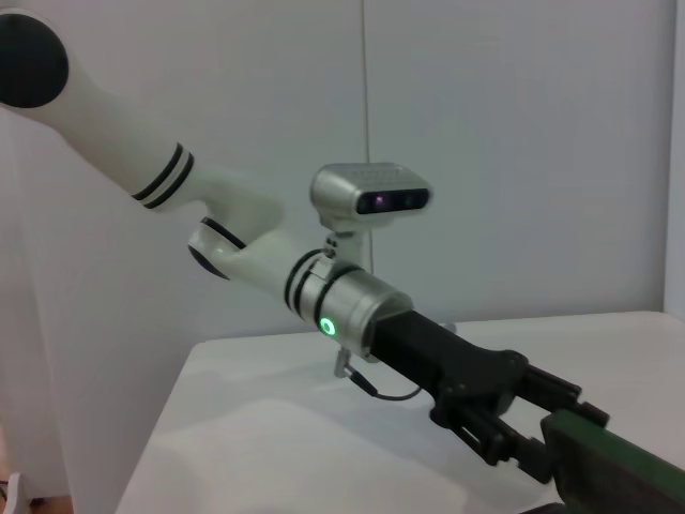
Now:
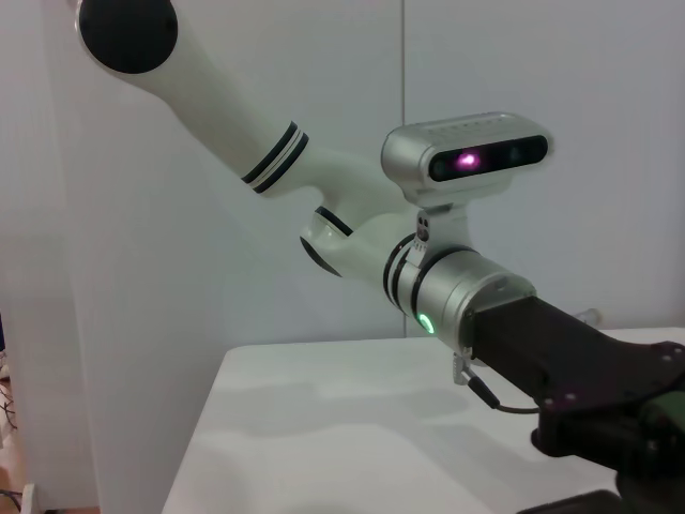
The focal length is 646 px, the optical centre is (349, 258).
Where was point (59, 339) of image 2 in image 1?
[37, 331]
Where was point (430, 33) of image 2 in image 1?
[389, 17]
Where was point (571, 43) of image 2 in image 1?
[532, 24]
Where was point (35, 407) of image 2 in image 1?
[17, 398]
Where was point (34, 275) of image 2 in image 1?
[9, 267]
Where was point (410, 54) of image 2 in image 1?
[368, 38]
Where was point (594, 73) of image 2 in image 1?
[557, 54]
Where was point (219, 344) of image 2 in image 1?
[186, 337]
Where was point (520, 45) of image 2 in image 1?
[481, 27]
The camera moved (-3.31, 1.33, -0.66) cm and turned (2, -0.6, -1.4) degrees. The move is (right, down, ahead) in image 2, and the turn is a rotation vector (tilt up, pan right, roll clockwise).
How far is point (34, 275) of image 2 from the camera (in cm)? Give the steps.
Match in image 1: (9, 267)
Lens distortion: small
Without the rotation = (9, 267) rotated by (-2, 0.6, 1.4) degrees = (17, 281)
Shift in x = 17 - 34 = -17 px
Pixels from centre = 17 - 349 = -332 px
Depth = (focal length · move right - pixels from centre · move ahead) / shift = (646 · (-3.31) - (-332) · (-0.66)) / (-17) = (-2138.26 - 219.12) / (-17) = -2357.38 / (-17) = 138.7 cm
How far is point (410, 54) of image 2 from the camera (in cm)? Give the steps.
Match in image 1: (368, 38)
Lens distortion: small
Without the rotation = (368, 38) rotated by (-2, 0.6, 1.4) degrees = (380, 63)
Shift in x = 380 - 410 = -30 px
Pixels from centre = 380 - 349 = 31 px
Depth = (focal length · move right - pixels from centre · move ahead) / shift = (646 · (-3.31) - 31 · (-0.66)) / (-30) = (-2138.26 - (-20.46)) / (-30) = -2117.8 / (-30) = 70.6 cm
